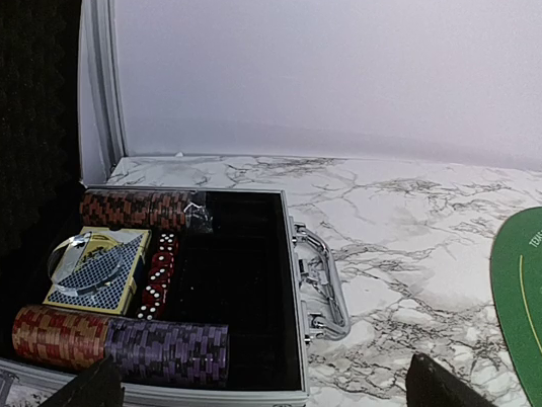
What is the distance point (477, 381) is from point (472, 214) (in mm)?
236

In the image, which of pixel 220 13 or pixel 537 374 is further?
pixel 220 13

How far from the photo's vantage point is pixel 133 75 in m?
0.414

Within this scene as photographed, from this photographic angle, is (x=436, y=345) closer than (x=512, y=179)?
Yes

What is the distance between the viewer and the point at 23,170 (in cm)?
21.4

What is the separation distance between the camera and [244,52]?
1.332 feet

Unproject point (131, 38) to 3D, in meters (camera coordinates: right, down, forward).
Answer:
(-0.180, -0.214, 0.383)

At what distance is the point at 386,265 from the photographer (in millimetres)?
297

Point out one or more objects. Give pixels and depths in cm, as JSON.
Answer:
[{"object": "open case", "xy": [296, 303], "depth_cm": 21.8}, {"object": "blue card deck", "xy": [96, 267], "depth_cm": 23.0}]

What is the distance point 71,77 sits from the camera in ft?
0.807

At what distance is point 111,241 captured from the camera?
0.254 meters

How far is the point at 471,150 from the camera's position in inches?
19.68

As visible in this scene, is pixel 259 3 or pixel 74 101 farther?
pixel 259 3

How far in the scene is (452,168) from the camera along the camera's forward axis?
47.4 centimetres

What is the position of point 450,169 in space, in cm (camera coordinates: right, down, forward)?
(27.2, -5.1, 47.0)

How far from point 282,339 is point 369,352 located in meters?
0.072

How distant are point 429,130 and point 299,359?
1.391ft

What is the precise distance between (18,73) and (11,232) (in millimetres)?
117
